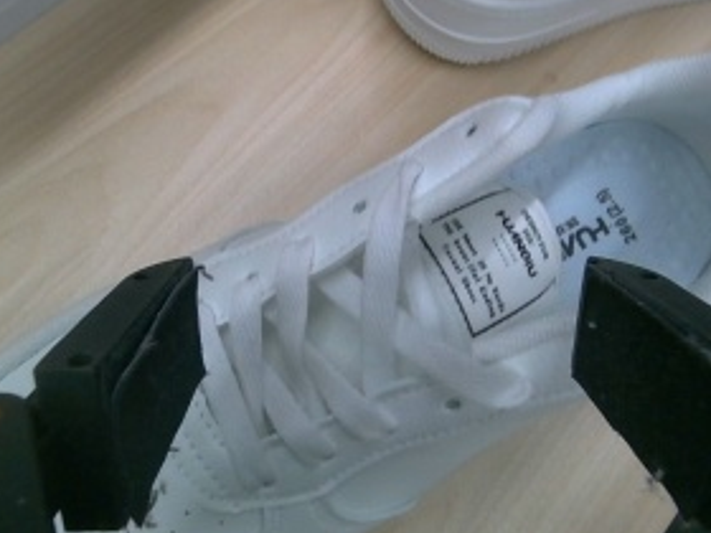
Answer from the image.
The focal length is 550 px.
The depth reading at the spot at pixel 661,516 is 22 cm.
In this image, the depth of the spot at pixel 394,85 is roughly 24 cm.
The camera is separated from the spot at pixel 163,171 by 21 cm.
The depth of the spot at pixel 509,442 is 21 cm.
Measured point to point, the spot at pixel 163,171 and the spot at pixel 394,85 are 10 cm apart.
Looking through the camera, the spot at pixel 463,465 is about 21 cm away.
